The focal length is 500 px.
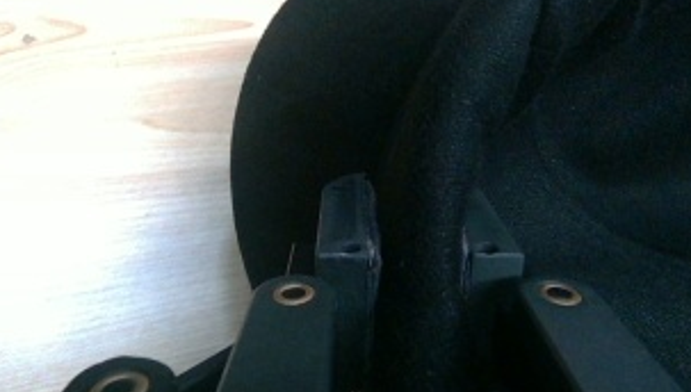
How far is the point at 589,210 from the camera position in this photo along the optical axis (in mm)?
175

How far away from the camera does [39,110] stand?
0.187 m

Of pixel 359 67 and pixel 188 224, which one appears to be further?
pixel 188 224

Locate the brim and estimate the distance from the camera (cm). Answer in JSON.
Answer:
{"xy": [318, 90], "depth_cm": 13.5}

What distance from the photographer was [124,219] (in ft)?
0.581

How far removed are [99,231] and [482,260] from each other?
14.3cm

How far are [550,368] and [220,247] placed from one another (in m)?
0.141

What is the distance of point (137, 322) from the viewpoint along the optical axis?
0.162 meters

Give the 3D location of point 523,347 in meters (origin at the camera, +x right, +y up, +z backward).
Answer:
(0.025, -0.021, -0.069)

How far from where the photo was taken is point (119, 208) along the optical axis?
178 mm

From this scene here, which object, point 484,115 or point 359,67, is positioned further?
point 359,67

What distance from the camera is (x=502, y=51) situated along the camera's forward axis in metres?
0.090

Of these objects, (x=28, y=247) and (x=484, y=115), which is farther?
(x=28, y=247)

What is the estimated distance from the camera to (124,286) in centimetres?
16.6

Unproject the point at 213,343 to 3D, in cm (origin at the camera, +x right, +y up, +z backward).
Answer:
(-4.4, -4.9, -16.6)

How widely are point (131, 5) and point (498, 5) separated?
188 mm

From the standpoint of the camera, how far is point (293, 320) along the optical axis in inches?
2.66

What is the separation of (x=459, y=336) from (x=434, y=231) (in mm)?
17
